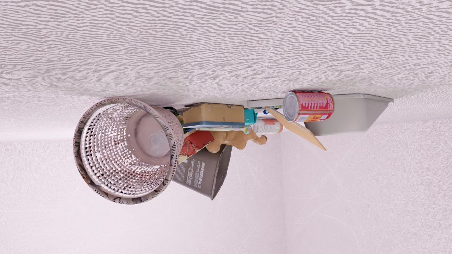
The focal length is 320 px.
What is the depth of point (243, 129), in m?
0.957
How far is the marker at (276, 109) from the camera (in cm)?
95.9
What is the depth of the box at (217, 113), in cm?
86.2
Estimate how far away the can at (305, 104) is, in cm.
69.9
